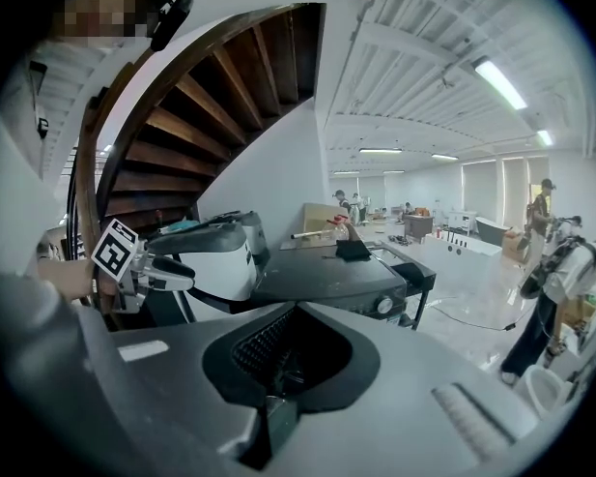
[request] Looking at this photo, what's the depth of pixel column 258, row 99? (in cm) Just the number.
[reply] 104.3
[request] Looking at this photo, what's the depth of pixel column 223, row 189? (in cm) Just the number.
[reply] 169.6
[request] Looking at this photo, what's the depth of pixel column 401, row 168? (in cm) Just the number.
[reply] 428.3
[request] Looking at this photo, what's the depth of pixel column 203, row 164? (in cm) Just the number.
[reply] 133.8
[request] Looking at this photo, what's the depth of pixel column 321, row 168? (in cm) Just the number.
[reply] 167.7
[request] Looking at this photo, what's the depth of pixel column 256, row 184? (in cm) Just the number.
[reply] 169.5
